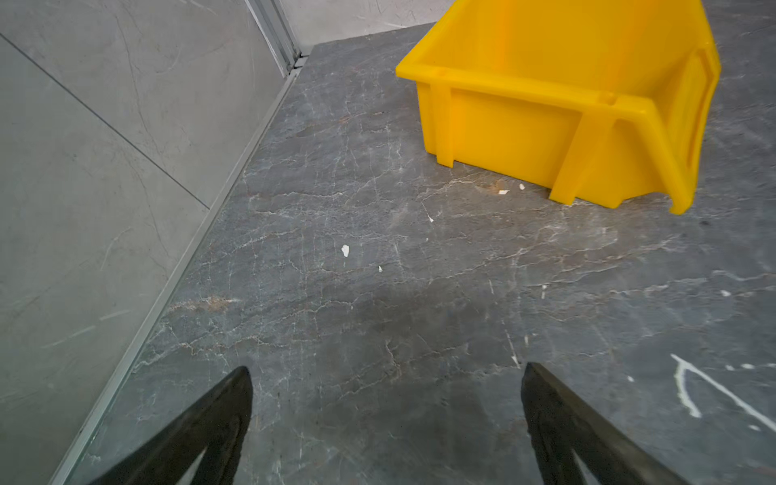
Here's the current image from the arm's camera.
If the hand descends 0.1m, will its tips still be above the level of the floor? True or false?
False.
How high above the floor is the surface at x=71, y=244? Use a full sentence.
Measured up from the floor, the surface at x=71, y=244 is at 0.06m.
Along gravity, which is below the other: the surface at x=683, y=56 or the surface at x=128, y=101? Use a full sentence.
Of the surface at x=683, y=56 and the surface at x=128, y=101, the surface at x=683, y=56 is lower.
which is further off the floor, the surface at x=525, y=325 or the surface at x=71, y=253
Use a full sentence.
The one that's higher is the surface at x=71, y=253.
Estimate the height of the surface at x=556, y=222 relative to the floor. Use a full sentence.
Relative to the floor, the height of the surface at x=556, y=222 is 0.00m.
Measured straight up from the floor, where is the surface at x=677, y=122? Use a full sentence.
Relative to the floor, the height of the surface at x=677, y=122 is 0.04m.
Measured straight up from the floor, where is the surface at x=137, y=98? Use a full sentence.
The surface at x=137, y=98 is 0.09m above the floor.
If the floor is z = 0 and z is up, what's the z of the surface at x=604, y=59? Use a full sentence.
The surface at x=604, y=59 is 0.04m above the floor.
